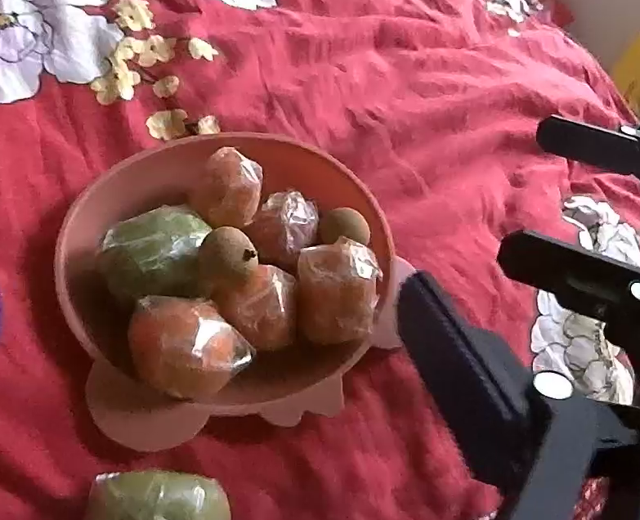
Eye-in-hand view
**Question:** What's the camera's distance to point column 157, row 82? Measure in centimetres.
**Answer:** 26.1 centimetres

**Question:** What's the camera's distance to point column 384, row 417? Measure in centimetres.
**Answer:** 22.3 centimetres

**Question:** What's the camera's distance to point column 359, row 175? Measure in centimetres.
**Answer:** 28.6 centimetres

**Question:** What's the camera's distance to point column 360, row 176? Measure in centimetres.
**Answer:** 28.6 centimetres

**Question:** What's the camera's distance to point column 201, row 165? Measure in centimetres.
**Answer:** 24.0 centimetres

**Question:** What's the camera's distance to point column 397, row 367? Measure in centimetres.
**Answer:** 23.2 centimetres

